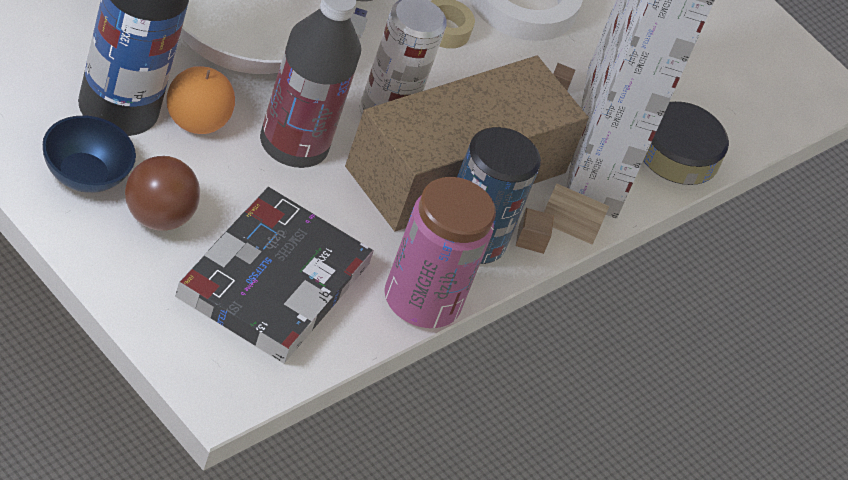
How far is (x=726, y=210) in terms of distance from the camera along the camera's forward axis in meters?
3.85

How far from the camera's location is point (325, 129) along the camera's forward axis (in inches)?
103.80

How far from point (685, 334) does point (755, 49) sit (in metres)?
0.81

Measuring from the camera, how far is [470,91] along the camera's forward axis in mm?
2674

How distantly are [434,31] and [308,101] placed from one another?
0.14 metres

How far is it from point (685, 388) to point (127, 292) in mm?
1261

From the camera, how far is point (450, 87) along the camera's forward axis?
105.17 inches

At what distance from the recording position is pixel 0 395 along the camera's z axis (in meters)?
3.35

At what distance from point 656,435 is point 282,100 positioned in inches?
43.06

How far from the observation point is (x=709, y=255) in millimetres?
3788

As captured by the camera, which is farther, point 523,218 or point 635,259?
point 635,259

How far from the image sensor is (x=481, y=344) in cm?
358.7

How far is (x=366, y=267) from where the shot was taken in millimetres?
2605

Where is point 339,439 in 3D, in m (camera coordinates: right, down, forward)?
(-0.101, 0.238, 3.433)

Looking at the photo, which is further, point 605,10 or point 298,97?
point 605,10

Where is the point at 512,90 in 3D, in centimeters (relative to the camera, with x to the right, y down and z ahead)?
(8.3, -14.0, 268.9)

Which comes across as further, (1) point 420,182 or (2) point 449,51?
(2) point 449,51
